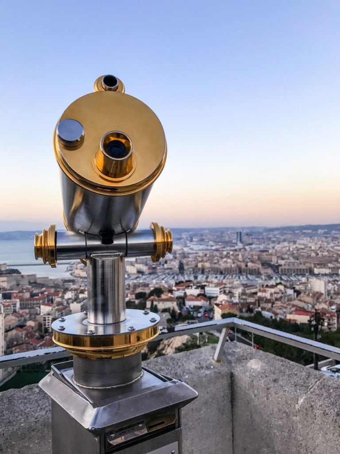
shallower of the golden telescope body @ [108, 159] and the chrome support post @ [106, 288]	the golden telescope body
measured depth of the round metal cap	0.665 m
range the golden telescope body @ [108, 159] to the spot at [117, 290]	0.333 m
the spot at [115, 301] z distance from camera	0.881 m
